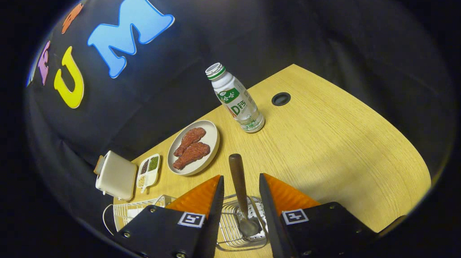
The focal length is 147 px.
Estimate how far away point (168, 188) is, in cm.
34.4
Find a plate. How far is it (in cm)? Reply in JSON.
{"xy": [209, 135], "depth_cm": 42.6}
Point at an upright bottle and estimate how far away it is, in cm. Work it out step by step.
Pixel: (237, 99)
Opposite edges: (224, 106), (247, 88)
Span in the image = sqrt((247 - 224)**2 + (106 - 88)**2) = 29 px
True span ~ 5.9 cm
Distance = focal length * true span / span in the image = 147 * 5.9 / 29 = 29.9 cm
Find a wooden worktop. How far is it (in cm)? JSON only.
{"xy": [330, 148], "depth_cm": 22.5}
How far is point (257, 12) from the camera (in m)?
0.373
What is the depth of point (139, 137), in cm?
54.5
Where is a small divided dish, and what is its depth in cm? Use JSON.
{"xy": [147, 170], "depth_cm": 43.8}
